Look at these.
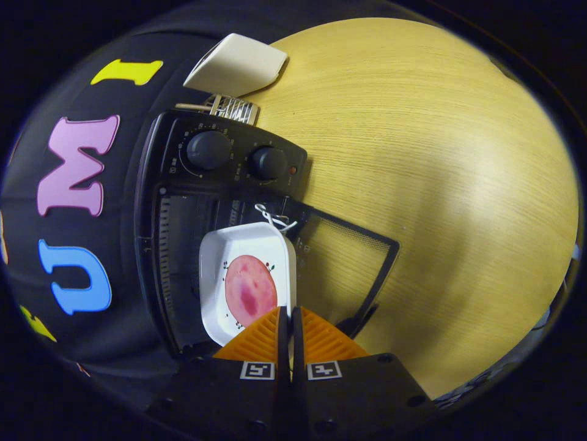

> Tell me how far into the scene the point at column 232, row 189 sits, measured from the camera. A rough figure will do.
Around 182 millimetres.
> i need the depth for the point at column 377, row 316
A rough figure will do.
Around 188 millimetres.
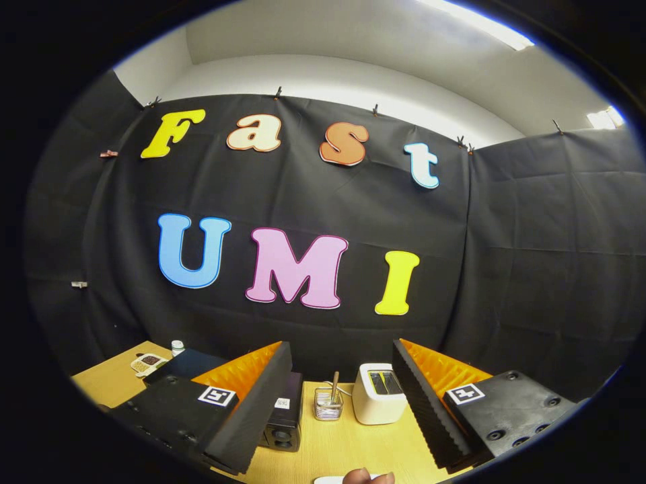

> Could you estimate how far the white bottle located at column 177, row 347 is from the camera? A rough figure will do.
Around 624 millimetres.
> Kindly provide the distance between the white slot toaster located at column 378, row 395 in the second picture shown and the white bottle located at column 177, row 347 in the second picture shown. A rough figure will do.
Around 744 millimetres.
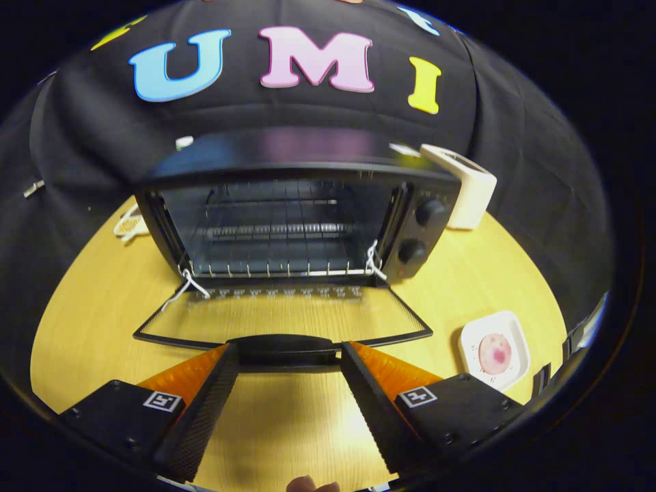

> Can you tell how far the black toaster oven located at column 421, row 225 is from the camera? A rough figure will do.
Around 232 millimetres.
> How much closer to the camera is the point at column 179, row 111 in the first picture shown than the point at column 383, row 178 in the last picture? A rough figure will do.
66 millimetres.
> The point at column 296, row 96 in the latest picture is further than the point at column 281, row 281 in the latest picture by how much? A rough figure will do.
Around 269 millimetres.
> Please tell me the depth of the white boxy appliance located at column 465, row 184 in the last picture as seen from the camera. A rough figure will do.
Around 383 millimetres.
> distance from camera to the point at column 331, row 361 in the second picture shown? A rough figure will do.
Around 788 millimetres.
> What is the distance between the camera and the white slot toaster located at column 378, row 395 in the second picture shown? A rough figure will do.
Around 394 millimetres.
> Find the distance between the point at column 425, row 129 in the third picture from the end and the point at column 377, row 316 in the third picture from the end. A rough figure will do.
Around 240 millimetres.
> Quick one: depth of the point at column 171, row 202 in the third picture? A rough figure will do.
Around 172 millimetres.
